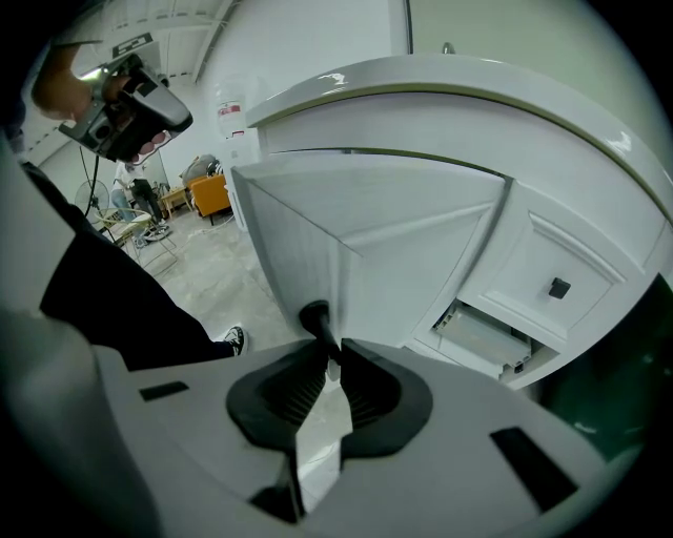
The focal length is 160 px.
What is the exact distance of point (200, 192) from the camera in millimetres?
1370

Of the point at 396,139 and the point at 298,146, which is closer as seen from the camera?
the point at 396,139

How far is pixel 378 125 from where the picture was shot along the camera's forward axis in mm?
205

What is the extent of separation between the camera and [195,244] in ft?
4.290

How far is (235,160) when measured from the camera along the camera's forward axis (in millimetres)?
1067

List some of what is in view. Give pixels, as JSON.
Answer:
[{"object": "white panel", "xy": [526, 262]}, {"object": "small black knob", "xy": [559, 286]}]

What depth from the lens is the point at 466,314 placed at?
0.294 metres

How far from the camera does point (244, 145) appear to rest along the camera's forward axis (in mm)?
1053

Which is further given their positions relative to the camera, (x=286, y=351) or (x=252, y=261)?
(x=252, y=261)

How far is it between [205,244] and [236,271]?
72.0 cm

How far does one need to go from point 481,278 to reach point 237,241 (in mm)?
1583

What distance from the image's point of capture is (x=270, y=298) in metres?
0.804

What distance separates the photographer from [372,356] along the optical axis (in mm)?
77

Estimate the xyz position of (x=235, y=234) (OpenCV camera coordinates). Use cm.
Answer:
(-99.1, -28.1, 138.9)

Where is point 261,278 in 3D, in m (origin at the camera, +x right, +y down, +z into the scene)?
(-0.460, 0.095, 0.918)

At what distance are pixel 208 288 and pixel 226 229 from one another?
90.0 cm

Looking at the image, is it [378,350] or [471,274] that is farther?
[471,274]

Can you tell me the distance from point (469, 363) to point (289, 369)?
53.0 cm
